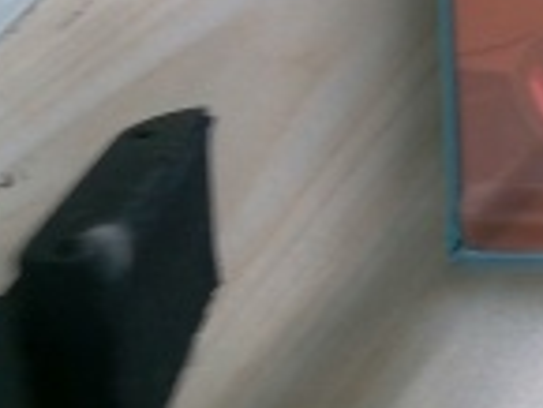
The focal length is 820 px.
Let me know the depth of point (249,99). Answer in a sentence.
The photo places point (249,99) at a depth of 0.164 m.

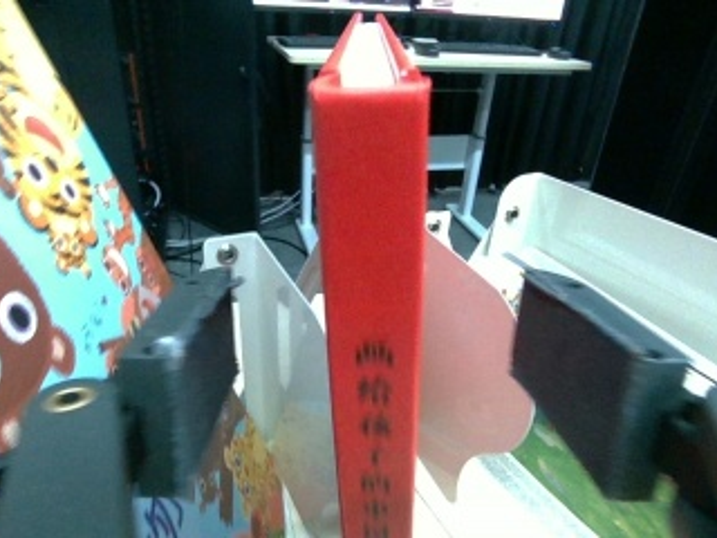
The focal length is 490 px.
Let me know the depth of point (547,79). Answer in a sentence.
The photo places point (547,79) at a depth of 2.422 m.

